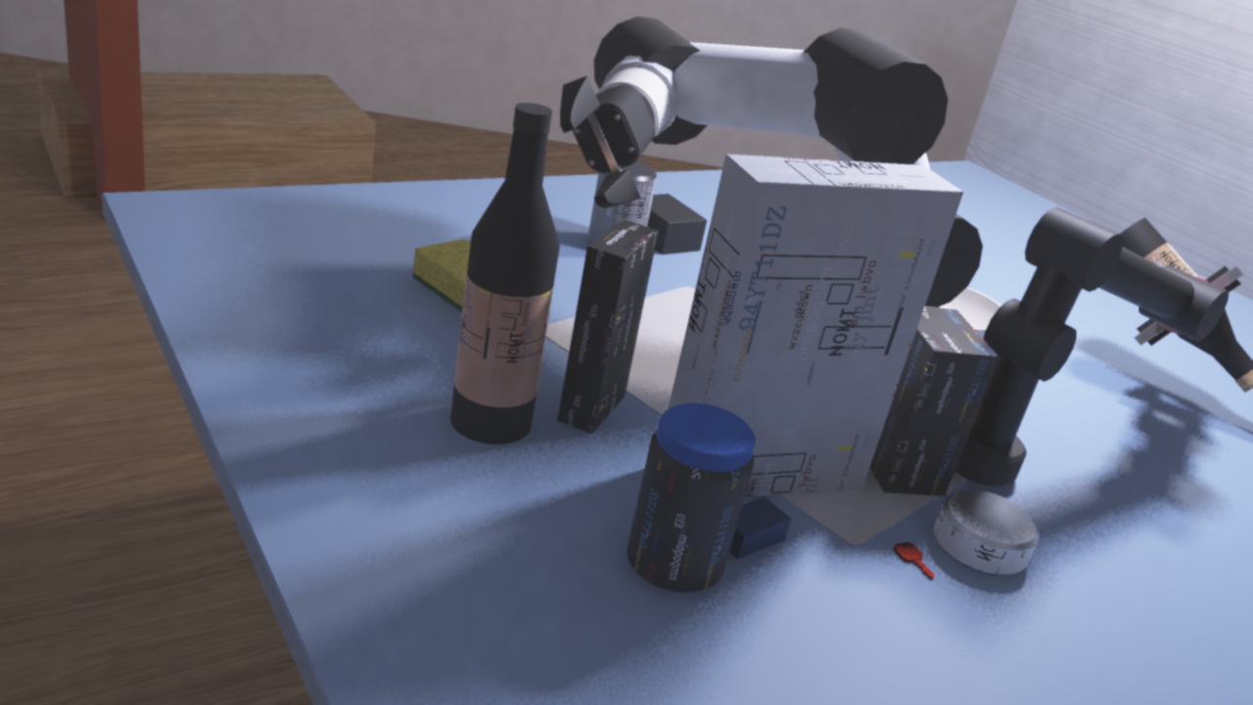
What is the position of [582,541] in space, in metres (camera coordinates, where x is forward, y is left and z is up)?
(0.880, 0.035, -0.154)

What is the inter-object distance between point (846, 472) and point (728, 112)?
38.9cm

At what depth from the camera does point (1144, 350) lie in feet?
4.708

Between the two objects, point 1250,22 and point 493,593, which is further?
point 1250,22

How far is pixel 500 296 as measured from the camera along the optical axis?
90.7 cm

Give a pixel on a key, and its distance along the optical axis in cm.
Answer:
[912,555], 93.7 cm

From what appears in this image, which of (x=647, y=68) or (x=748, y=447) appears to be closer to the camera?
(x=748, y=447)

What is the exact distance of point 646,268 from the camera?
1009 mm

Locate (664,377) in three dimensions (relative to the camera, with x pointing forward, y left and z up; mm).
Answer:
(1139, -40, -26)

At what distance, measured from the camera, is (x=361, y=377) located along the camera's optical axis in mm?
1038

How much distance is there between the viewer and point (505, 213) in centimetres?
88.8

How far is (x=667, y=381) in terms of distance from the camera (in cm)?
113.3

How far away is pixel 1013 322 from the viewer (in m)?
1.008

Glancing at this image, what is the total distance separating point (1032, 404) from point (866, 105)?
446mm

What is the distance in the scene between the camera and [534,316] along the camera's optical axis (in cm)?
92.8

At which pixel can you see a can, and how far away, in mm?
(986, 533), 930 mm

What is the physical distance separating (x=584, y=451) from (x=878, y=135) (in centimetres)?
40.5

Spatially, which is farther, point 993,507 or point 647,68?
point 647,68

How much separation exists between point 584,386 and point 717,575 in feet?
0.780
